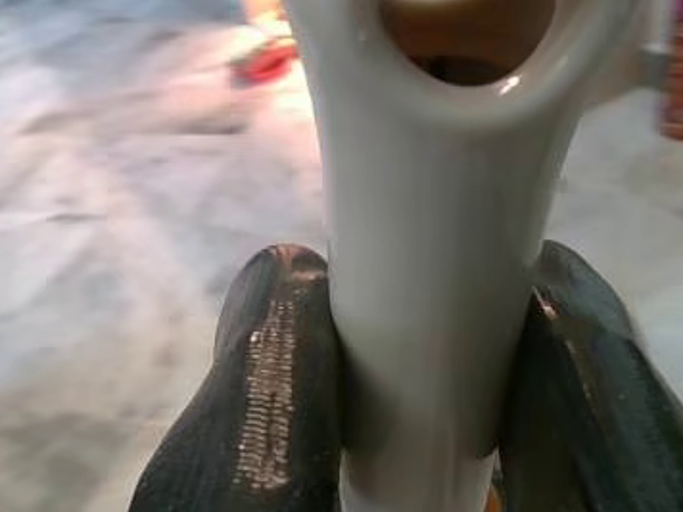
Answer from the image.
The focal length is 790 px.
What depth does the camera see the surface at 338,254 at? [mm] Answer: 76
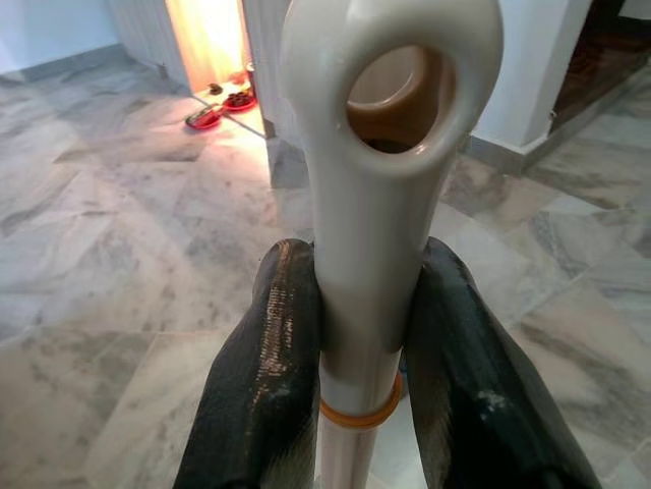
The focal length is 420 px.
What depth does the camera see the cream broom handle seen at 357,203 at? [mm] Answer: 64
